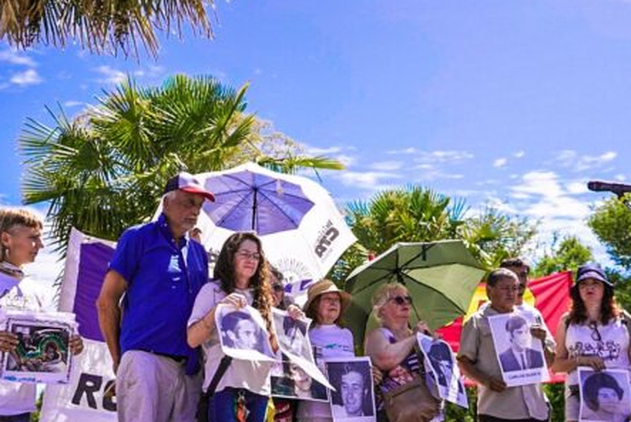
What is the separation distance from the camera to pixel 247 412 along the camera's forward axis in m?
4.11

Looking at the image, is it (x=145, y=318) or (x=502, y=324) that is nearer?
(x=145, y=318)

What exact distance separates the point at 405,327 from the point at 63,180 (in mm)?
8953

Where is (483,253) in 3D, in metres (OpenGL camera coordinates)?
(4.04, -1.02, -19.02)

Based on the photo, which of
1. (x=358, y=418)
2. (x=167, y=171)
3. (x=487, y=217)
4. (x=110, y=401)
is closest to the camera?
(x=358, y=418)

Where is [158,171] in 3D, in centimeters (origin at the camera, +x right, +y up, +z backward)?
(-247, 61, -1265)

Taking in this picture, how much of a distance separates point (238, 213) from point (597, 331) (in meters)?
4.09

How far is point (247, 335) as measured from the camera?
13.6ft

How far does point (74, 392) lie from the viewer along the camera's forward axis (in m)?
8.39

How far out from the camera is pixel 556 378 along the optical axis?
6181 millimetres

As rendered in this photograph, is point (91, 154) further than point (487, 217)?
No

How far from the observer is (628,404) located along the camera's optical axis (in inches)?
204

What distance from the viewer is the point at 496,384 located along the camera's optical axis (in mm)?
5343

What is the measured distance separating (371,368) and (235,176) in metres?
3.69

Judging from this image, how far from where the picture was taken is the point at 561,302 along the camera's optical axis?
40.5 feet

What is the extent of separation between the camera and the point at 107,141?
13.4 meters

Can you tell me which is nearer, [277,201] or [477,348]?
[477,348]

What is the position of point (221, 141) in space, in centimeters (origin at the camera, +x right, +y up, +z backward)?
(-158, 115, -1350)

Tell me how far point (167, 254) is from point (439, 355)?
6.66 feet

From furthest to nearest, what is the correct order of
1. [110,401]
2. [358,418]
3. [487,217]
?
[487,217]
[110,401]
[358,418]

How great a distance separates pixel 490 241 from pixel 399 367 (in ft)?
48.3

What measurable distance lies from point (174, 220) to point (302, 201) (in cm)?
414

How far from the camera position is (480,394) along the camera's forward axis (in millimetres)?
5490
